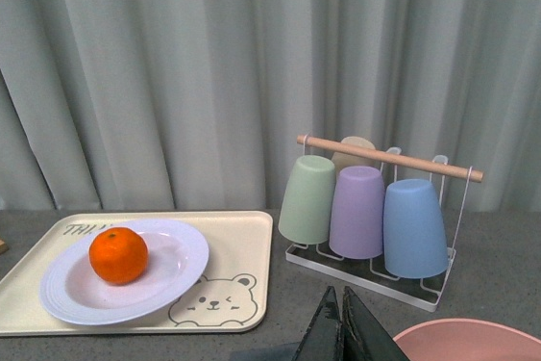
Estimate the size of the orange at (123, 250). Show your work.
Real size ≈ 7.4 cm
Edges: (99, 275), (139, 235)
Size in the image = sqrt((139 - 99)^2 + (275 - 235)^2) = 57 px
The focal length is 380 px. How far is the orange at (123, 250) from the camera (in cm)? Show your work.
Depth = focal length * real size / size in the image = 380 * 7.4 / 57 = 49.3 cm
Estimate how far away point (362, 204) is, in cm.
48.1
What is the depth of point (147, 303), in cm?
48.0
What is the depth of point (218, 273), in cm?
57.2
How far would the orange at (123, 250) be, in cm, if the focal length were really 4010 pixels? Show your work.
Depth = focal length * real size / size in the image = 4010 * 7.4 / 57 = 520.6 cm
